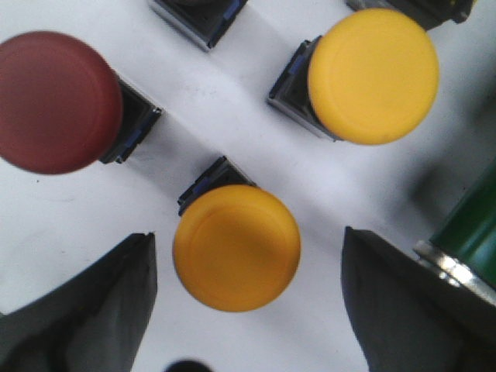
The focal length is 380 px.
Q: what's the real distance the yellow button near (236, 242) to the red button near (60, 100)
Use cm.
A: 6.2 cm
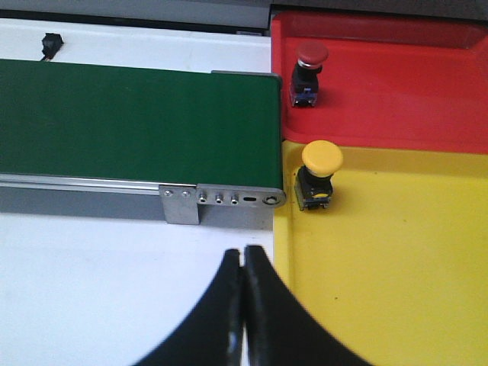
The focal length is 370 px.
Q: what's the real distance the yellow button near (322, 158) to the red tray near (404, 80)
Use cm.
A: 26.1 cm
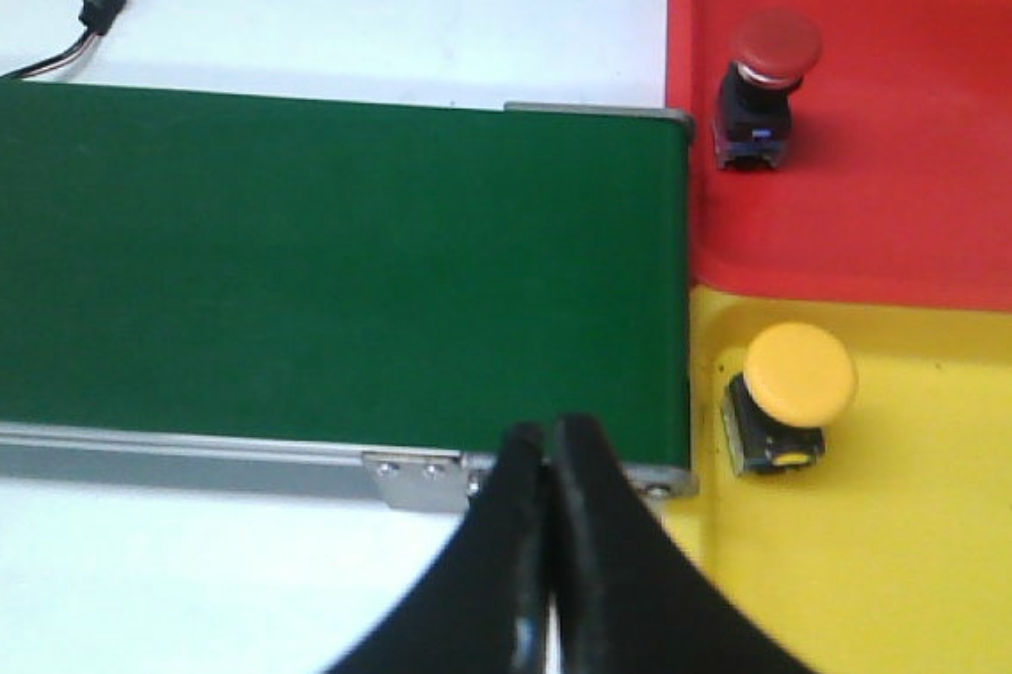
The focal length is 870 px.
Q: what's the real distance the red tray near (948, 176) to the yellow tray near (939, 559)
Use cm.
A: 18.3 cm
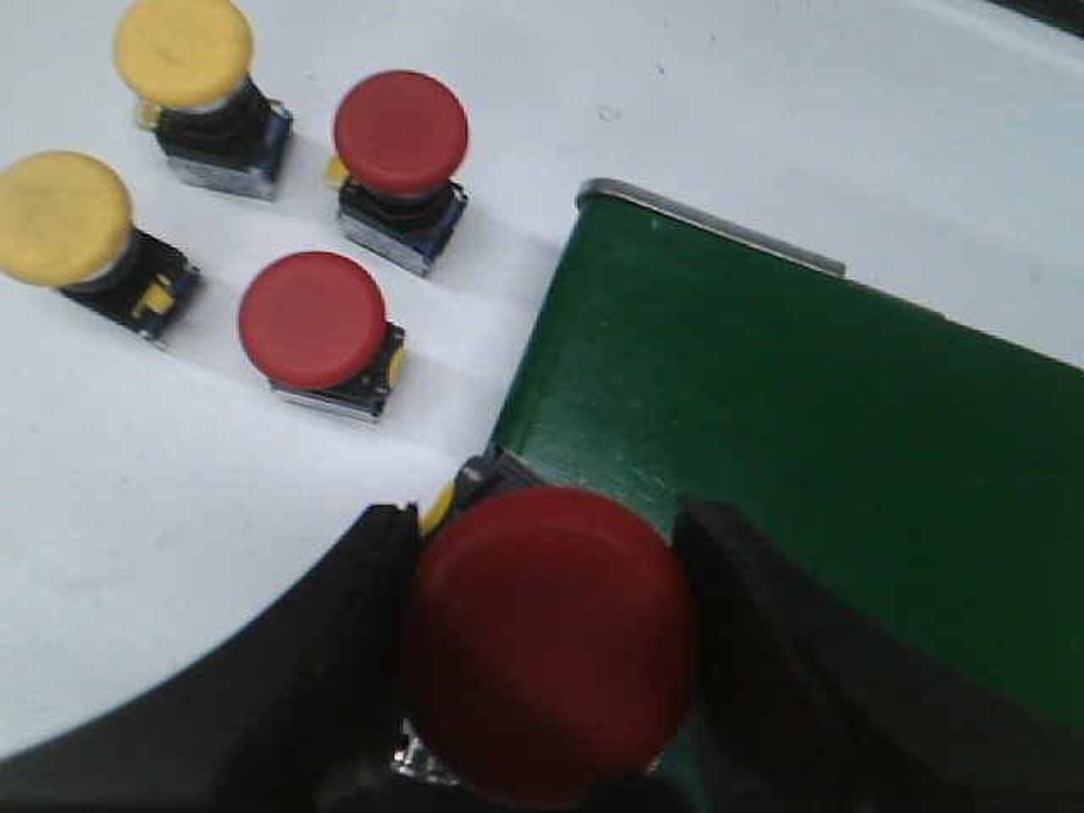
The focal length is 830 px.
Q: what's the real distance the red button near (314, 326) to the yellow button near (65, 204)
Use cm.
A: 7.3 cm
